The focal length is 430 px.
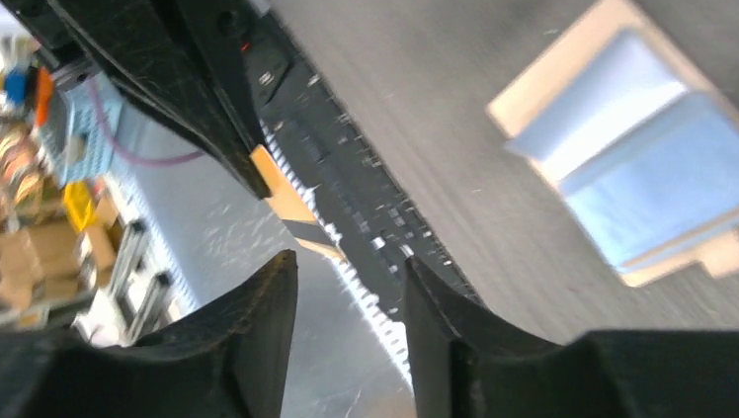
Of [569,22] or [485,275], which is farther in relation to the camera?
[485,275]

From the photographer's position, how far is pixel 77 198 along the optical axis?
9.257ft

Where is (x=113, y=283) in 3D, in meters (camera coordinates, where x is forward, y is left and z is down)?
(0.910, 0.560, 0.162)

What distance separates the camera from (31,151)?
9.298 feet

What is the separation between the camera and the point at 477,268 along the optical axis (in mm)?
364

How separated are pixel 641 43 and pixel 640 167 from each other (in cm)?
7.4

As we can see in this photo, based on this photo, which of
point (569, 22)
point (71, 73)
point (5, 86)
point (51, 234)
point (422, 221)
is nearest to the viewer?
point (71, 73)

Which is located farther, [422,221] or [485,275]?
[422,221]

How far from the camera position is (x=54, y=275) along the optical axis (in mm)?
2892

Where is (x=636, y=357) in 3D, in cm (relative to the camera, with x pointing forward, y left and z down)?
(3.4, -2.1, 1.2)

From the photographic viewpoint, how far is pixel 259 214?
0.55 metres

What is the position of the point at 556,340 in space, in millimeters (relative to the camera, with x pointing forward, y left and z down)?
(332, -144, 102)

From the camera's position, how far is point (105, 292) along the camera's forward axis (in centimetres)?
91.7

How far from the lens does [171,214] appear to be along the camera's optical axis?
0.70 m

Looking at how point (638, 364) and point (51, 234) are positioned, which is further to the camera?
point (51, 234)

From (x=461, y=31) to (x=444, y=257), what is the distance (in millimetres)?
188

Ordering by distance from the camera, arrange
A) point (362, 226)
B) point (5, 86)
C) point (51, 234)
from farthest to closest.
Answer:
point (51, 234) > point (5, 86) > point (362, 226)

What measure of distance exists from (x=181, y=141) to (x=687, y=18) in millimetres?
609

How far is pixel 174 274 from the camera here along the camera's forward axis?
737 mm

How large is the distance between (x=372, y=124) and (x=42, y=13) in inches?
11.57

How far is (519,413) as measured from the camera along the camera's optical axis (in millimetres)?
53

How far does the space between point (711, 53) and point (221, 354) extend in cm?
29.8
